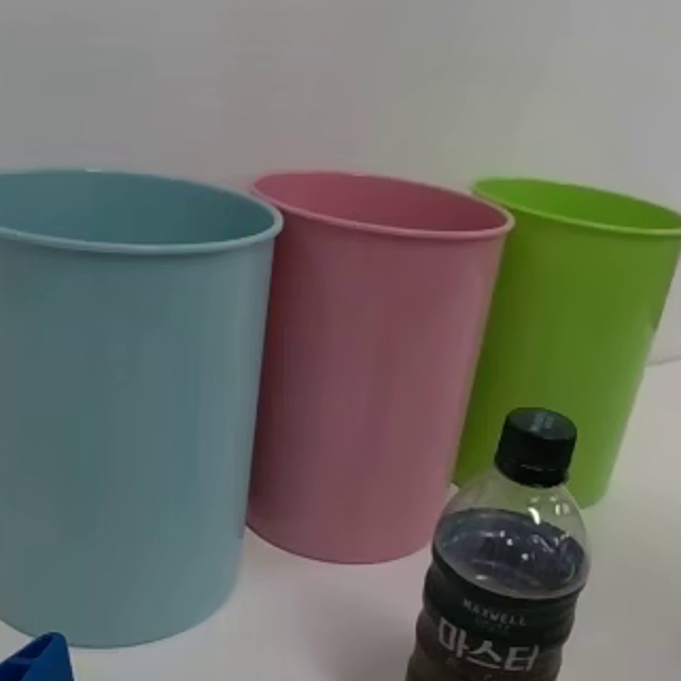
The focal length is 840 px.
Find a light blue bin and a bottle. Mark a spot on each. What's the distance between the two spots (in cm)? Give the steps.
Light blue bin: at (105, 397), depth ≈ 38.4 cm
Bottle: at (495, 629), depth ≈ 34.6 cm
Gap across the image ≈ 20.0 cm
Depth gap = 38.4 - 34.6 = 3.8 cm
Straight-line distance = √(gap across the image² + depth gap²) = √(20.0² + 3.8²) = 20.4 cm
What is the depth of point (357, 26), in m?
0.563
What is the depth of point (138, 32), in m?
0.481
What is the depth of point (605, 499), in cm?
66.9
